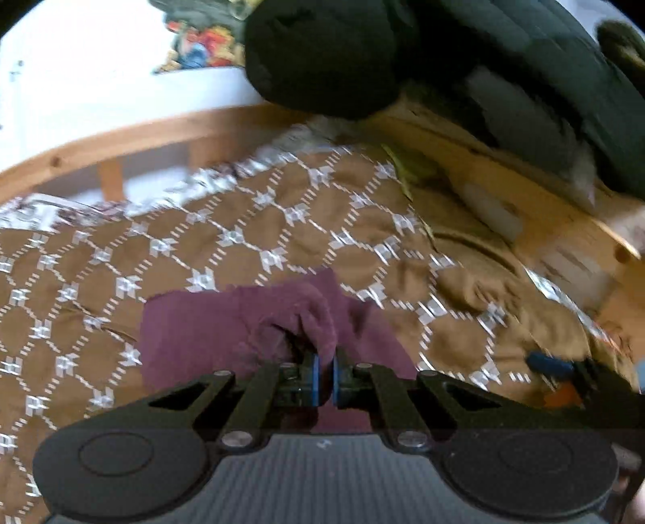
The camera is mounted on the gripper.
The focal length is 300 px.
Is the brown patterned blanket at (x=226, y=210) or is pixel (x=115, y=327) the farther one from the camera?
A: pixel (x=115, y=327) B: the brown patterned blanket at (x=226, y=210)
B: the brown patterned blanket at (x=226, y=210)
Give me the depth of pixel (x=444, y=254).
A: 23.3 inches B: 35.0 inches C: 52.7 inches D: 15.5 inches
D: 15.5 inches
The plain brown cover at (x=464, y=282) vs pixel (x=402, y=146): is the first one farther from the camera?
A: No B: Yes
A: No
